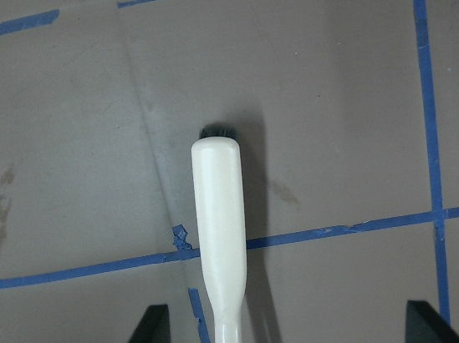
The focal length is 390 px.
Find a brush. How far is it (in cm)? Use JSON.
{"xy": [216, 159], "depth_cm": 29.7}
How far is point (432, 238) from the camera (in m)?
0.36
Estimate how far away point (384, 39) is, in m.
0.32
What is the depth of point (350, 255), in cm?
36.8
